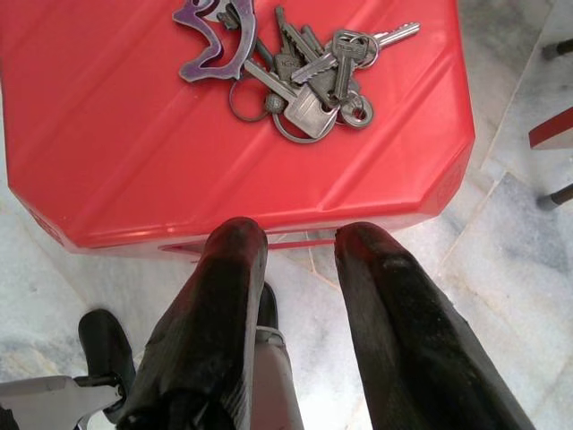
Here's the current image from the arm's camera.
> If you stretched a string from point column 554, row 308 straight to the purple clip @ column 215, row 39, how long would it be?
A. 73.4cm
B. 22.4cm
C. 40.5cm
A
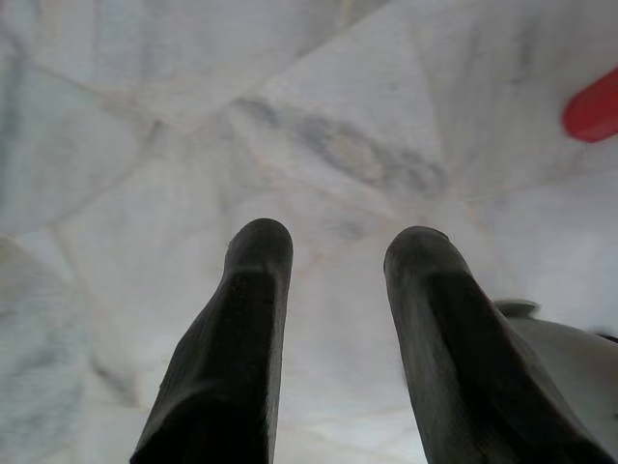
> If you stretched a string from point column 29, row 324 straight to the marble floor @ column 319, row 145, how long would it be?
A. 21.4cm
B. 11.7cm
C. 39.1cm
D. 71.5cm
D
